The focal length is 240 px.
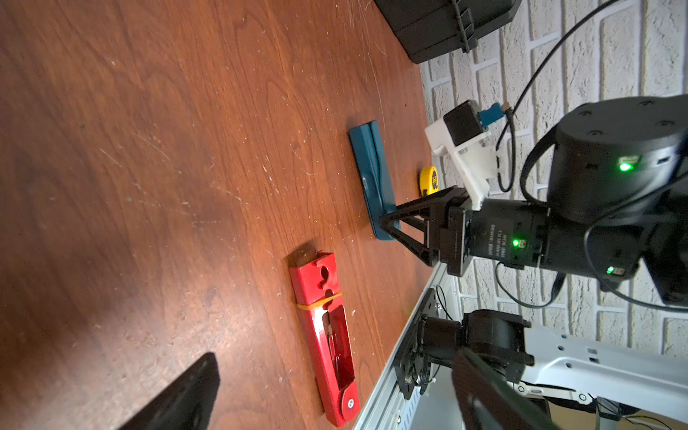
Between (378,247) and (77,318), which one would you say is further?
(378,247)

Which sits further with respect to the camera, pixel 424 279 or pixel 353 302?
pixel 424 279

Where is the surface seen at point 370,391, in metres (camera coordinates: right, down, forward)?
(0.039, 0.196, 0.296)

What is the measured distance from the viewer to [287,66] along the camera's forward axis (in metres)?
0.218

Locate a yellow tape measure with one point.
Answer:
(428, 180)

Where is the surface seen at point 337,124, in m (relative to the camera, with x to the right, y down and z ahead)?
(-0.003, -0.102, 0.272)

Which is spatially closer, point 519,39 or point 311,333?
point 311,333

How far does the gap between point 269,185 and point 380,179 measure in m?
0.148

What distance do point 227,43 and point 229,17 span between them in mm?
20

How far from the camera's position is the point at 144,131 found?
0.431 feet

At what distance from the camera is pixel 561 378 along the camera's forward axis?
1.040ft

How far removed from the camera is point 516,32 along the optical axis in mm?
468

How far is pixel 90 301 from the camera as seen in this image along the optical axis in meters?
0.111

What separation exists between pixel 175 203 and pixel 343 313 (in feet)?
0.513

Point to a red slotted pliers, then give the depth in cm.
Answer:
(323, 335), 20.7 cm

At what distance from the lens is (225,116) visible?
169 millimetres

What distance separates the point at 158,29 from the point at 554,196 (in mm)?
290

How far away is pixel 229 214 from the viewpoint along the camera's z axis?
0.167 metres

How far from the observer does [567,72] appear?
1.467 ft
